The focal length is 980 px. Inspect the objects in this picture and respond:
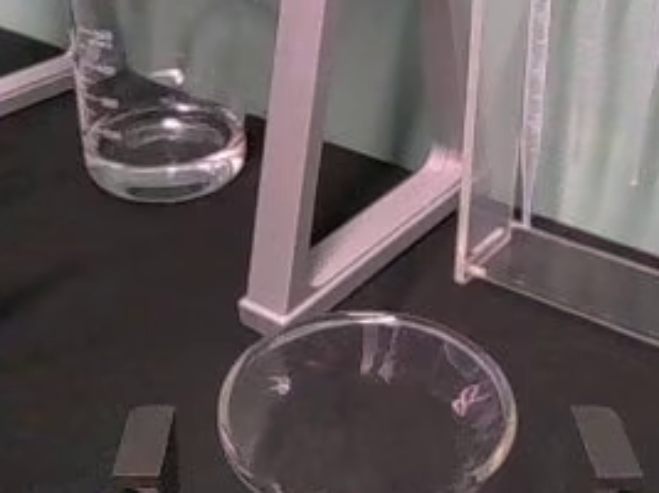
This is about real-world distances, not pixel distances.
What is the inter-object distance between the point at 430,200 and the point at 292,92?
0.400 ft

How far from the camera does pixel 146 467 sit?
6.00 inches

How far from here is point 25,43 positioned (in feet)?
2.279

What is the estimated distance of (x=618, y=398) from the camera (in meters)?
0.369

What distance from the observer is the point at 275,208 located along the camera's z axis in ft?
1.264

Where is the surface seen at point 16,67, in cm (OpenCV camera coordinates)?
(-21.5, -12.3, 65.5)

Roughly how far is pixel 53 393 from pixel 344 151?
9.26 inches

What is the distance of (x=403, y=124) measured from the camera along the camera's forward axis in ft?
1.708

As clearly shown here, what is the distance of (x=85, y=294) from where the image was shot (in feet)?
1.395

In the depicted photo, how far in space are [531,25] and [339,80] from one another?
16.3 cm

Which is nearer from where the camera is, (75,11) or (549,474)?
(549,474)

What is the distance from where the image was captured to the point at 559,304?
1.360 ft

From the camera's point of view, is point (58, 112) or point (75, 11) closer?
point (75, 11)

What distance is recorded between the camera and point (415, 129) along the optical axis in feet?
1.698

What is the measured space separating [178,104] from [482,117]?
15.8cm

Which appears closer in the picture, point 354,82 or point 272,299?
point 272,299

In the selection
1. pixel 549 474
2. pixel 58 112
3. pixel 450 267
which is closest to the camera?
pixel 549 474

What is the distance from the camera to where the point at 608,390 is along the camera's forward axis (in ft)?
1.223

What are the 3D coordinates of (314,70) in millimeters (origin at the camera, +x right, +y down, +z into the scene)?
(-6, -66, 359)

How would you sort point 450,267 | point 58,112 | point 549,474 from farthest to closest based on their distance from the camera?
point 58,112 > point 450,267 > point 549,474

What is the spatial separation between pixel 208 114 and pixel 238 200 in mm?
46

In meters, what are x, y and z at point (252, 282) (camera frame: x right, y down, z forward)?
(-0.031, 0.014, 0.400)

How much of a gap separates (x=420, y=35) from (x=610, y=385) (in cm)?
20.3
